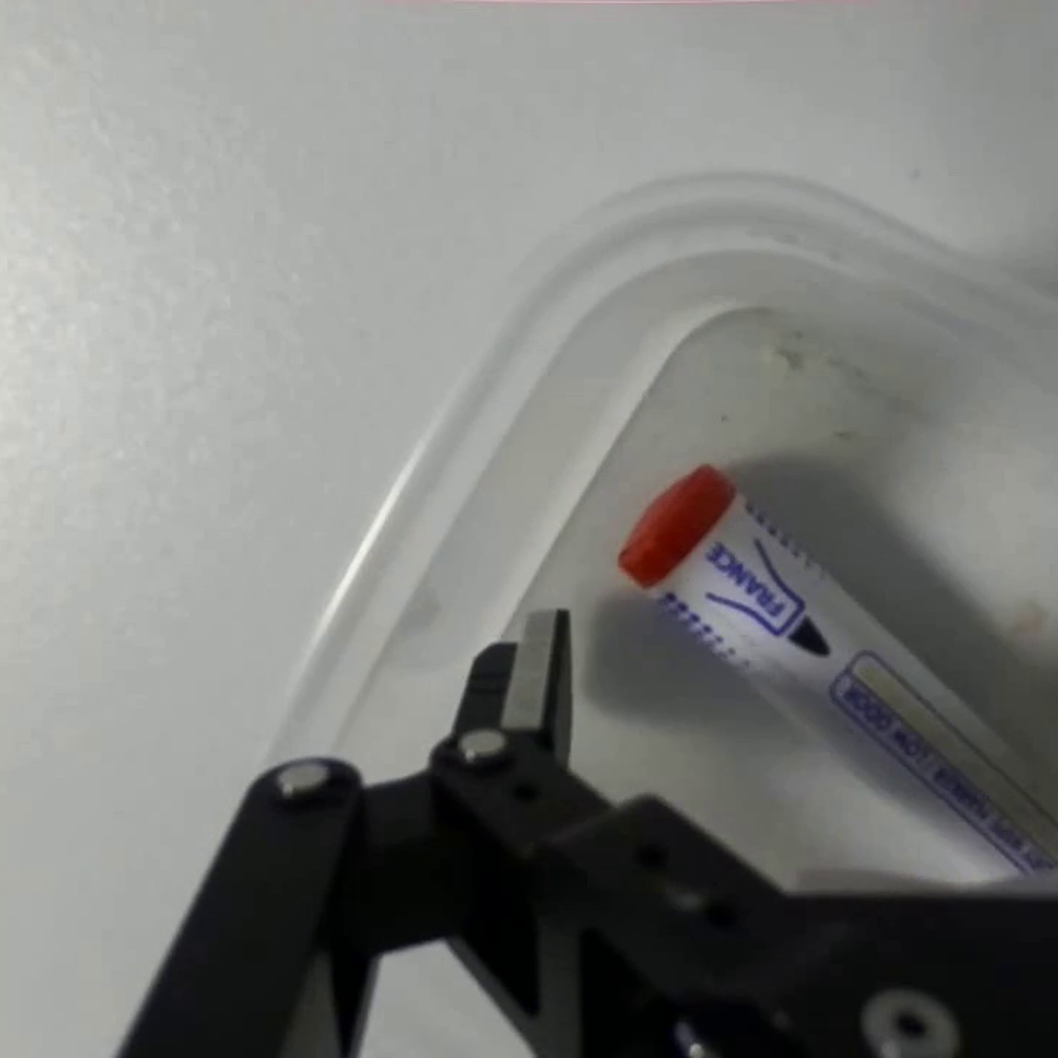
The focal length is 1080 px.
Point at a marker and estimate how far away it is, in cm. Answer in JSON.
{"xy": [710, 556], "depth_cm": 15.6}
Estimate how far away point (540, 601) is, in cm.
17.1
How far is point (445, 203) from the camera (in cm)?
15.7
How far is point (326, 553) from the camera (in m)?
0.172
